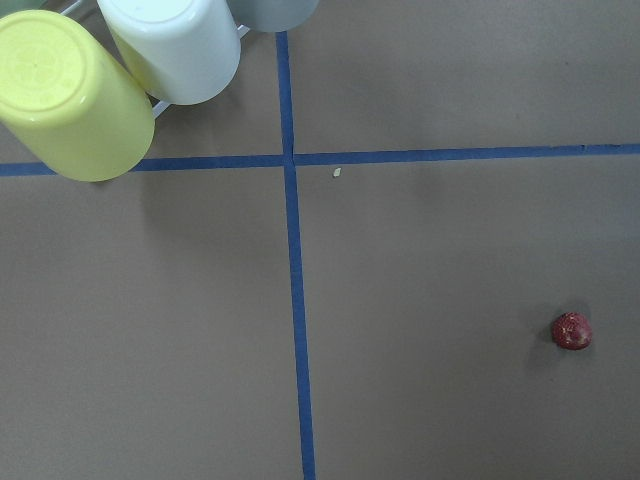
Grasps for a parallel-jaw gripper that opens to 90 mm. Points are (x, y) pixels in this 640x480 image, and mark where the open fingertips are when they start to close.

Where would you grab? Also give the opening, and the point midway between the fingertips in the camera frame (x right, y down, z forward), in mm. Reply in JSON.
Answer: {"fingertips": [[559, 360], [567, 299]], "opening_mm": 52, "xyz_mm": [207, 74, 396]}

